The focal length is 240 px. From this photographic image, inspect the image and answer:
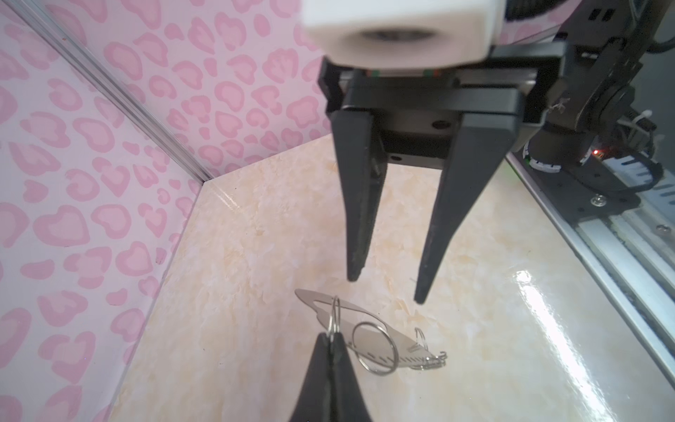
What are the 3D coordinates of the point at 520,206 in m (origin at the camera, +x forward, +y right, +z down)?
(0.327, 0.267, -0.005)

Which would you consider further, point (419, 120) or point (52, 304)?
point (52, 304)

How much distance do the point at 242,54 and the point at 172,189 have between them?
14.93 inches

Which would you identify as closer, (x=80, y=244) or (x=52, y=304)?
(x=52, y=304)

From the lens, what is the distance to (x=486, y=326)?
0.27 meters

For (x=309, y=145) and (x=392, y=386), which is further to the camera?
(x=309, y=145)

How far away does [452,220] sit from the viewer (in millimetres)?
97

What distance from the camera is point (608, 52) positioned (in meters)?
0.22

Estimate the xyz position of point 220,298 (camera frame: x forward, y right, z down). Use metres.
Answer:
(0.440, -0.200, 0.152)

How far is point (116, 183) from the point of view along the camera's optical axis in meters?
0.52

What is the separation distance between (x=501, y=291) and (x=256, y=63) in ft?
2.01

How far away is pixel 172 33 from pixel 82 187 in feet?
1.12

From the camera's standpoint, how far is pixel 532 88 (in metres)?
0.09

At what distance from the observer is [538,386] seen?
0.23 meters

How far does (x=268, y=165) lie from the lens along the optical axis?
24.83 inches

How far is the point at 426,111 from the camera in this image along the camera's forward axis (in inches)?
3.82

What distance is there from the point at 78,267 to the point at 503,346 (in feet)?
2.19

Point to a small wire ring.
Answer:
[335, 315]
